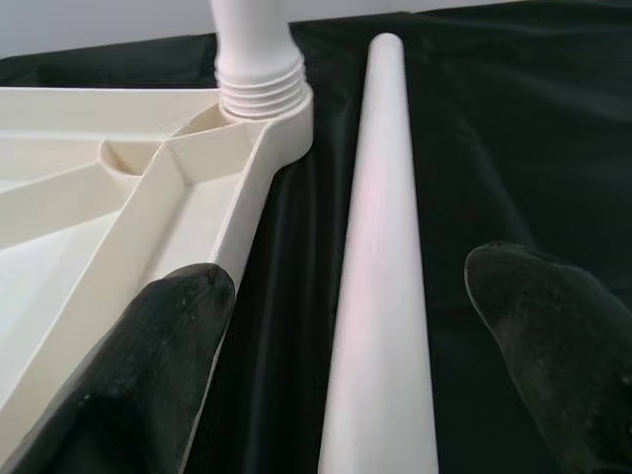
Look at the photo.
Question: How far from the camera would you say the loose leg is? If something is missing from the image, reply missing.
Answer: 16.7 centimetres

